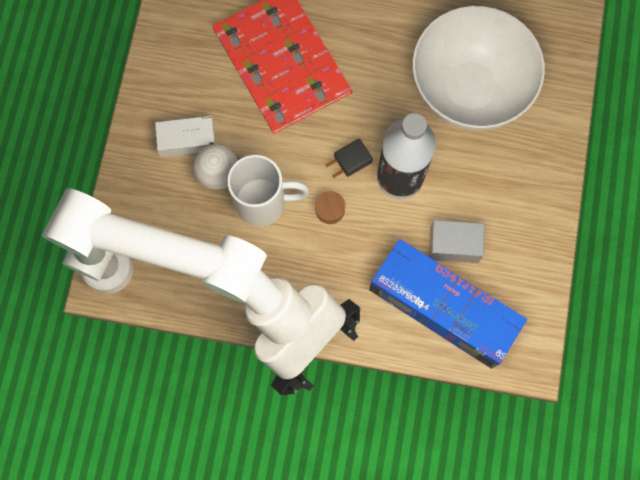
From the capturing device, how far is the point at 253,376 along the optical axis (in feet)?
6.602

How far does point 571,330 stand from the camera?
6.680 feet

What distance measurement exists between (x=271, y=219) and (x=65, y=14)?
3.884 ft

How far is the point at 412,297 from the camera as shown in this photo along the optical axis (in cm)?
123.0

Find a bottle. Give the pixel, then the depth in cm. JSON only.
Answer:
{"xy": [405, 157], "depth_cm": 117.7}

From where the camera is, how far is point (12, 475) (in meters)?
1.962

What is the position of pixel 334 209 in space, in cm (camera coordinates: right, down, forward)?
(2.1, -4.3, 130.6)

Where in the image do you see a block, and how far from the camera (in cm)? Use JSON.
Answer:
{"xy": [456, 241], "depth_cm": 127.0}

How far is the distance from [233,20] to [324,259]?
0.393 metres

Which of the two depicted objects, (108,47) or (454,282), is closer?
(454,282)

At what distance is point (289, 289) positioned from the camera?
1056mm

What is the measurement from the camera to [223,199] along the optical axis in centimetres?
133.4

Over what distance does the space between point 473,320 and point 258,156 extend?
0.362 m

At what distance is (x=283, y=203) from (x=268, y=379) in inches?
31.13

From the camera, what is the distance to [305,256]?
1.313 metres

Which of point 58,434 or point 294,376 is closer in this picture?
point 294,376

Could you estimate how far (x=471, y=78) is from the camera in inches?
54.10

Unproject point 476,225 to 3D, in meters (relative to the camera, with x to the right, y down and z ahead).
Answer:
(0.217, -0.020, 1.276)

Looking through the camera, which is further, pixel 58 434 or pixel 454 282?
pixel 58 434
